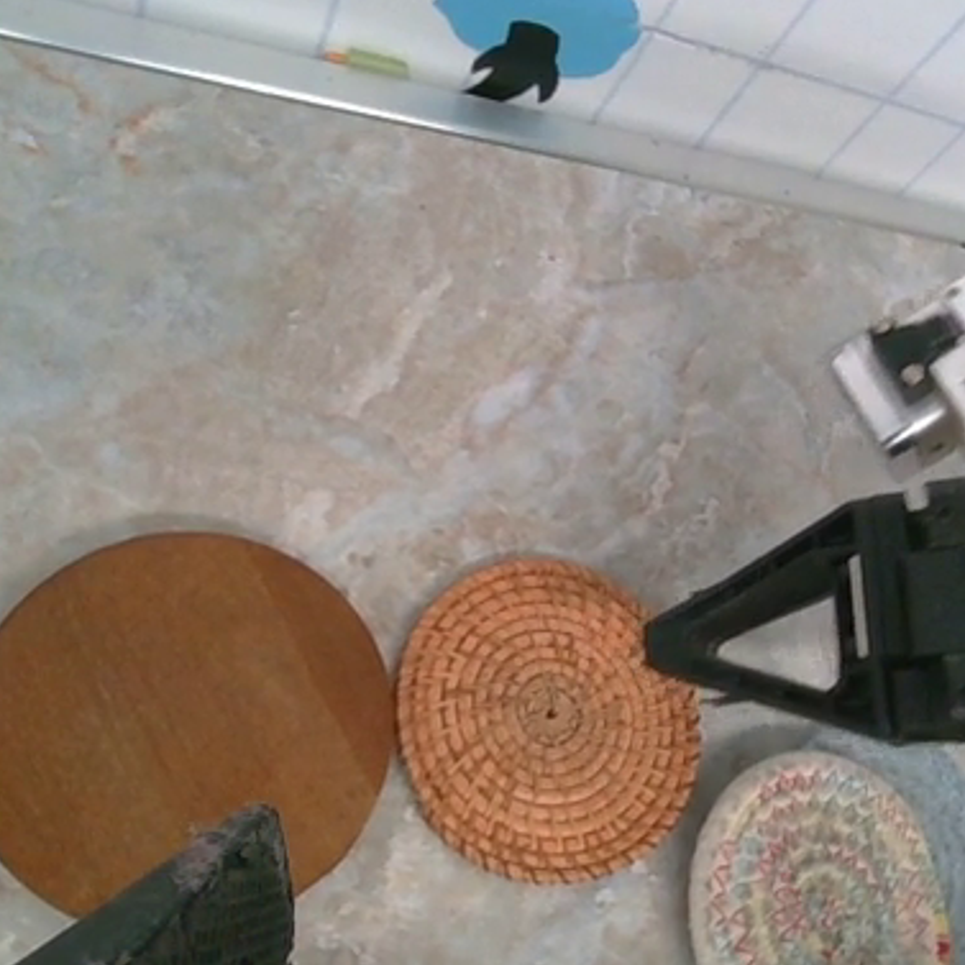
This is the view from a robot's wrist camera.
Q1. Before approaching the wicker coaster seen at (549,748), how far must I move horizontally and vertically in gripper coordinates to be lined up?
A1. left 3.0 centimetres, down 14.4 centimetres

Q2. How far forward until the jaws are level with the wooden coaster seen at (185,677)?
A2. roughly 15.3 centimetres

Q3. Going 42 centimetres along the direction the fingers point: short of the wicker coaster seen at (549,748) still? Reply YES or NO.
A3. NO

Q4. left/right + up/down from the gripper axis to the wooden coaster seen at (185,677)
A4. left 12.6 centimetres, down 9.5 centimetres

